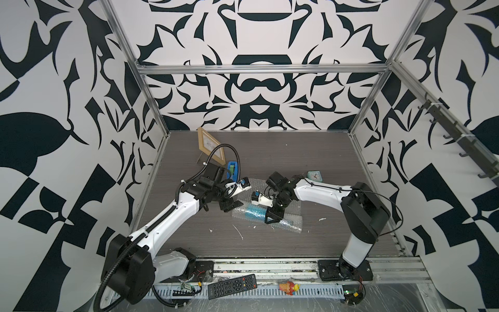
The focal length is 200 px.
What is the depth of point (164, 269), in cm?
52.9
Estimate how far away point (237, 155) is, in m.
0.69
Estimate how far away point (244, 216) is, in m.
0.86
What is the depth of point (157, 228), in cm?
45.6
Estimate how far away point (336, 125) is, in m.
1.24
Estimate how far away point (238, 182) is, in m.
0.68
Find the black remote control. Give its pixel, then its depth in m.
(239, 284), 0.717 m
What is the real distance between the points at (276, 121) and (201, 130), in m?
0.48
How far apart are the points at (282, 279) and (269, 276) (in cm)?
5.0
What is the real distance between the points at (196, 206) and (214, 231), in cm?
35.8
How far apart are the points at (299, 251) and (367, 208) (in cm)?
40.2
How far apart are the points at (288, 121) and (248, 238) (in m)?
0.72
